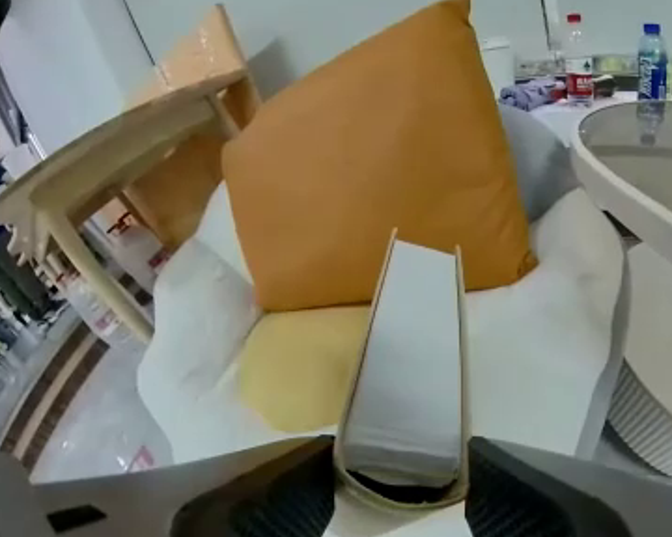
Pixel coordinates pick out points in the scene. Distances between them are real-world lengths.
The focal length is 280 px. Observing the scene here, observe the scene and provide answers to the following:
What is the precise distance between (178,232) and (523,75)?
73.81 inches

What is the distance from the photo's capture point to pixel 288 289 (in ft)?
1.680

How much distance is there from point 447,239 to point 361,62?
10.00 inches

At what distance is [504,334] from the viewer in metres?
0.252

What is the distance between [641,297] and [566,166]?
247mm

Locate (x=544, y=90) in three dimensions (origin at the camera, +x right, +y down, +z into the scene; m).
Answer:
(0.516, -0.498, 0.563)

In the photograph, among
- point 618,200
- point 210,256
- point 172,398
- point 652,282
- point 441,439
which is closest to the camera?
point 441,439

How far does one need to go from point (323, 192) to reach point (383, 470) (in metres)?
0.355

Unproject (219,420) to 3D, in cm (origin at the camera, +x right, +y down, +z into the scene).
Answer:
(-20.4, 24.5, 42.7)

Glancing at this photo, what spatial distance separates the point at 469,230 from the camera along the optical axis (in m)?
0.293

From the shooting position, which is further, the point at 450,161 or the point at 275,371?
the point at 275,371

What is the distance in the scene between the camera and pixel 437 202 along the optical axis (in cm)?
30.5

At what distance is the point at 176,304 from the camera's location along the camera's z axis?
59.5 cm

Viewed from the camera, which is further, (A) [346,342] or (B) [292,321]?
(B) [292,321]

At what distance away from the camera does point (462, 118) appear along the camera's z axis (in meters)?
0.279

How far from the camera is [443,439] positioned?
8.2 centimetres

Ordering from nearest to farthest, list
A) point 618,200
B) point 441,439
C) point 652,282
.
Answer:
point 441,439 < point 618,200 < point 652,282

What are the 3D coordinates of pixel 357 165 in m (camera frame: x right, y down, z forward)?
(0.024, -0.130, 0.349)

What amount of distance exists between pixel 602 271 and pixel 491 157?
172mm

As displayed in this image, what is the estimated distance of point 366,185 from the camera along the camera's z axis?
34.8 centimetres

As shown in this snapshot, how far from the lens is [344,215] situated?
1.240 feet

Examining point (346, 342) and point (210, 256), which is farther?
point (210, 256)

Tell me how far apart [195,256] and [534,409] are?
0.715 metres
